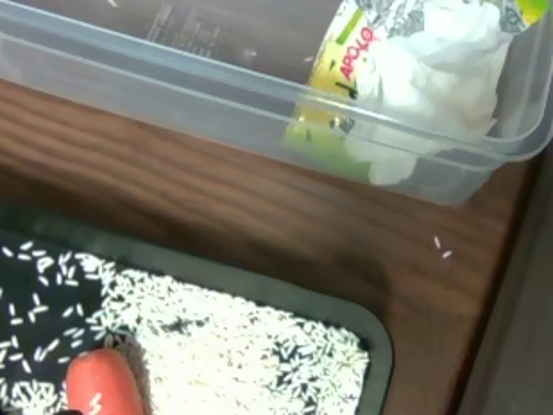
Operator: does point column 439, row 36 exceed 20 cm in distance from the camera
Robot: Yes
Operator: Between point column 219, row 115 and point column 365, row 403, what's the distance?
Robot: 16.0 cm
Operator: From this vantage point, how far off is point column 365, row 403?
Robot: 28.1 cm
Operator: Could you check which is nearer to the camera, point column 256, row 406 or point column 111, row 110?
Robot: Point column 256, row 406
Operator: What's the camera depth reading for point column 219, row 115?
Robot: 29.8 cm
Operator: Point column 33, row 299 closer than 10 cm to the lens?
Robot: No
